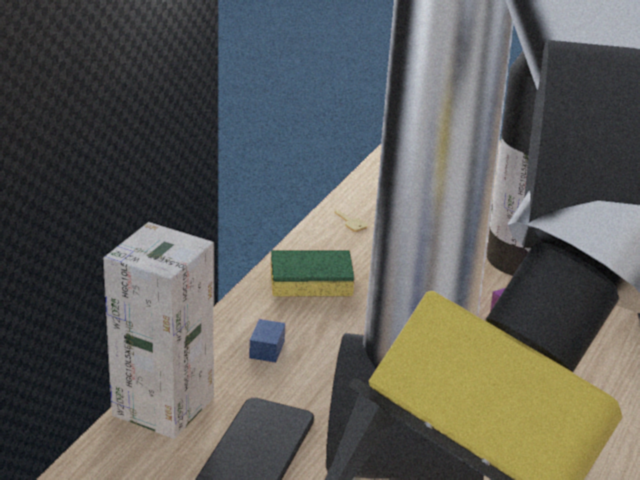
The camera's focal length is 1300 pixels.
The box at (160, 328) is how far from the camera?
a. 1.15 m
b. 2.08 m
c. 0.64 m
a
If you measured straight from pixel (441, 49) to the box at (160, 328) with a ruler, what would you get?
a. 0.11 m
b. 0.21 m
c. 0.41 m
c
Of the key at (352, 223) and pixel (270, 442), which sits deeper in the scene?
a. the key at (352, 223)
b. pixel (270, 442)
a
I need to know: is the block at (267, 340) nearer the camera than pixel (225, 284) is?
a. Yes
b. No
a
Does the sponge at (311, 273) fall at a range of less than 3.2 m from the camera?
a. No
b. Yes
b
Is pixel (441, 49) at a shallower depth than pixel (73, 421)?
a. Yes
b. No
a
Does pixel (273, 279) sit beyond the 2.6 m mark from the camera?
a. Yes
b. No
b
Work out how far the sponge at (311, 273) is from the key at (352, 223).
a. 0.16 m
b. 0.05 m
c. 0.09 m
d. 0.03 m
a
